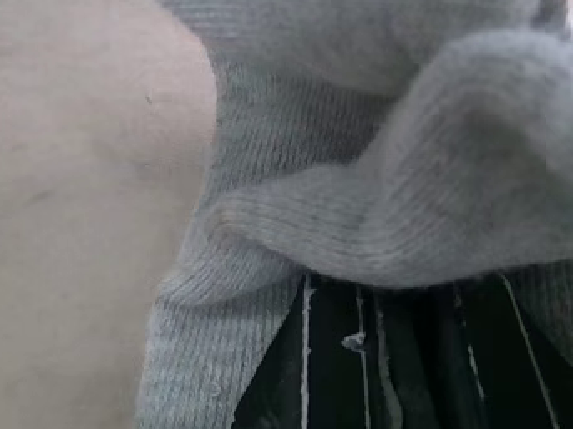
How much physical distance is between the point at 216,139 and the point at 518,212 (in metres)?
0.056

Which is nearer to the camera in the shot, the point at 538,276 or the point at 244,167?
the point at 538,276

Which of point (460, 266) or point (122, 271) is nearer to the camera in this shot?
point (460, 266)

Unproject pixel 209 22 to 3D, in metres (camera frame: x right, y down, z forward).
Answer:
(-0.009, -0.022, 0.075)

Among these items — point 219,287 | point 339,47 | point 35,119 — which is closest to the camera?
point 339,47

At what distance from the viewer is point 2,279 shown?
9.7cm

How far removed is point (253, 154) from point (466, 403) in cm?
5.0

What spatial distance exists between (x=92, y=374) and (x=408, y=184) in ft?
0.166

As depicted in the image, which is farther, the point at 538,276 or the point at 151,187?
the point at 151,187

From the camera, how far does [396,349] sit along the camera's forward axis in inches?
2.54

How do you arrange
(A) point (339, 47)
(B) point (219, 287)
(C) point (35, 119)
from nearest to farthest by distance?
1. (A) point (339, 47)
2. (B) point (219, 287)
3. (C) point (35, 119)

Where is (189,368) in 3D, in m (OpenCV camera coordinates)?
(-0.013, 0.020, 0.087)

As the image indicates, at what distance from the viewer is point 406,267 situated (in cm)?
6.8

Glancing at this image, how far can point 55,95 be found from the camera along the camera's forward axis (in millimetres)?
118

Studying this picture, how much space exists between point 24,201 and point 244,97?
0.126 ft

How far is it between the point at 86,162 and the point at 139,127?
0.011m

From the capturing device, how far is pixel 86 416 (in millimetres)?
85

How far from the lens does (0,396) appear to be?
0.286 ft

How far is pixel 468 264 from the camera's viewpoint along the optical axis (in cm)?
6.8

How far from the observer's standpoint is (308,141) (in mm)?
93

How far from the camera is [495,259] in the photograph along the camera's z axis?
6.8 cm

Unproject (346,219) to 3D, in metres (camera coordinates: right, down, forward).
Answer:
(0.007, 0.001, 0.072)

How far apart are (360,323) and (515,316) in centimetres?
1.7
